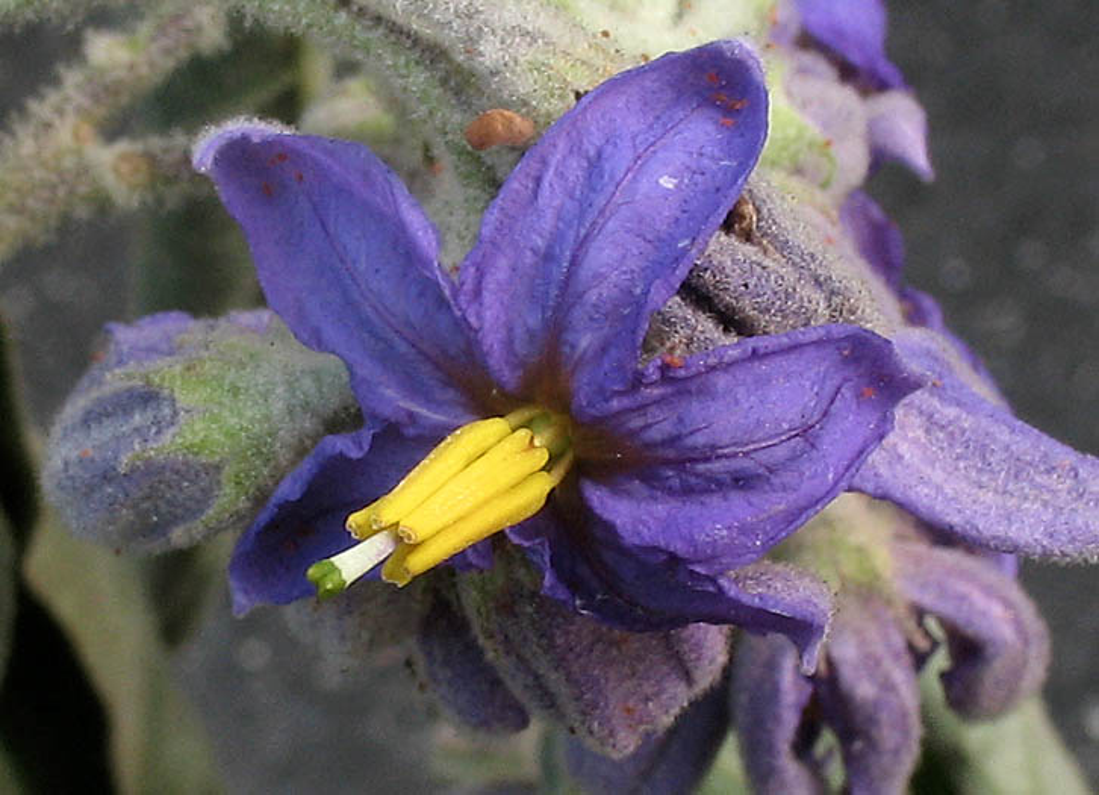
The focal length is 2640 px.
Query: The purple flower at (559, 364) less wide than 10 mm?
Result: no
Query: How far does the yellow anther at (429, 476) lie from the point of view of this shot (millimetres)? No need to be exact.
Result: ~89 mm
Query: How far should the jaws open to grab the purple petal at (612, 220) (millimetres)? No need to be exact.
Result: ~7 mm
